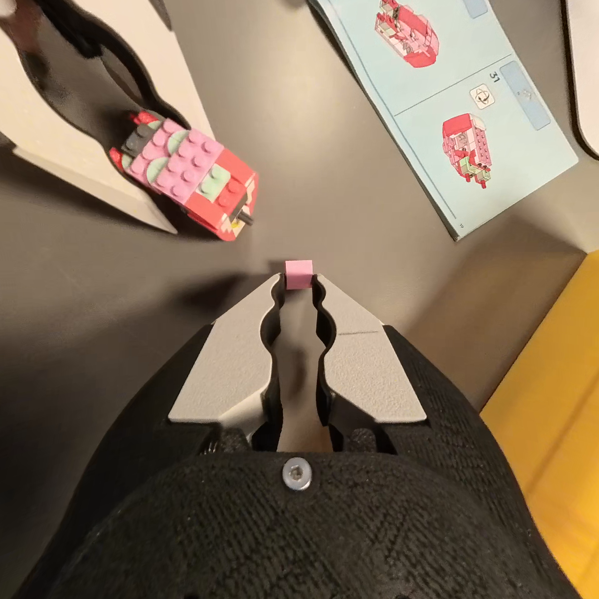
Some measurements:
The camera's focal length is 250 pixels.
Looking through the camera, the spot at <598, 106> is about 195 millimeters away.
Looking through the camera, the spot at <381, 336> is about 90 millimeters away.
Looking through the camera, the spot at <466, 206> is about 176 millimeters away.
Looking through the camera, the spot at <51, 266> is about 140 millimeters away.
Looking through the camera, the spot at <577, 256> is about 188 millimeters away.
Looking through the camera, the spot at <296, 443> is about 151 millimeters away.
